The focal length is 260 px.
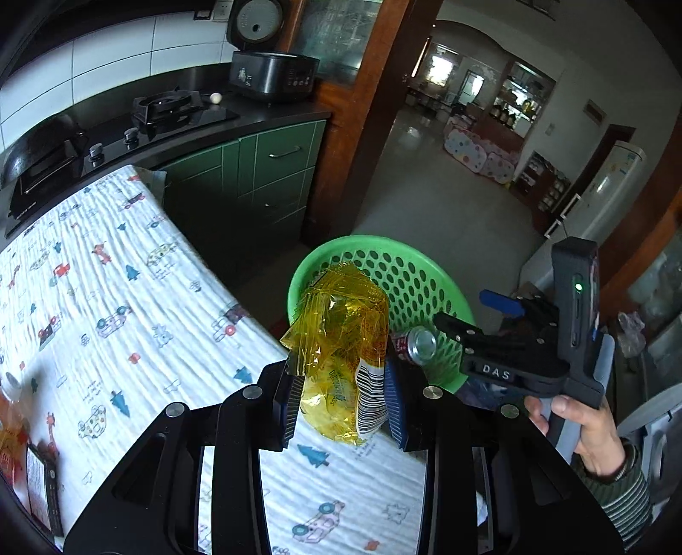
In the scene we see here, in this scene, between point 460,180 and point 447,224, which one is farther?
point 460,180

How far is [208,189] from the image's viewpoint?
2.134 feet

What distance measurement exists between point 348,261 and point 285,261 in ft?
3.003

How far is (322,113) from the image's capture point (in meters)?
0.826

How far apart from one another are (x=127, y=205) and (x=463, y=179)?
10.890 ft

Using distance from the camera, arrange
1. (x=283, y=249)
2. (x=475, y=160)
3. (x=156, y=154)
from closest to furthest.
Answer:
(x=156, y=154) < (x=283, y=249) < (x=475, y=160)

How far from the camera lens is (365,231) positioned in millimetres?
1661

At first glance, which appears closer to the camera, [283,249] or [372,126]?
[372,126]

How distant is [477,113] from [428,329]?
17.048ft

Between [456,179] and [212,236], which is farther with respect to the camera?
[456,179]

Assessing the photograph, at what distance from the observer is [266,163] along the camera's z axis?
78.4cm

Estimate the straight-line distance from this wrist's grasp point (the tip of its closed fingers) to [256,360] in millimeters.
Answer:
142

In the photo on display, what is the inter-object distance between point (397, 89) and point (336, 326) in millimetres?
1076

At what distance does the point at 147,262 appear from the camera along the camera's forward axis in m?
0.261

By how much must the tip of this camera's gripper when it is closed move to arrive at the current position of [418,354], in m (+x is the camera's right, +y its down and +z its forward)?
(0.115, 0.087, 0.250)

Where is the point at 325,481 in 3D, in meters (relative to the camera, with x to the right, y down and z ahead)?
(-0.015, 0.179, 0.178)

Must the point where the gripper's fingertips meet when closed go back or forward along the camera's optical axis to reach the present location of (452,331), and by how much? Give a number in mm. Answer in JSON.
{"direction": "forward", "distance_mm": 79}

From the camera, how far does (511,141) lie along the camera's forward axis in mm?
3307

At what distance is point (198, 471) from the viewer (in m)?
0.052

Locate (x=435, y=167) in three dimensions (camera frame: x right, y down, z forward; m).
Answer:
(1.096, -1.273, 2.806)

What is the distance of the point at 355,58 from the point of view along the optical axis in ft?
2.426

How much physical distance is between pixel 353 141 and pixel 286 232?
51.0 cm

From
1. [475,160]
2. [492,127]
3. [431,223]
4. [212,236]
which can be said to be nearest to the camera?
[212,236]

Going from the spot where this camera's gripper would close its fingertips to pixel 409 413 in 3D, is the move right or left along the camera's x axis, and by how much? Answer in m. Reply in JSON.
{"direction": "right", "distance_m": 0.021}

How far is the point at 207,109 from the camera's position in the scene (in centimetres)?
64.0

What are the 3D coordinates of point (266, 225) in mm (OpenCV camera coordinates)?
(-311, -201, 1018)

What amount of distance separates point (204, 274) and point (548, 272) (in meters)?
1.862
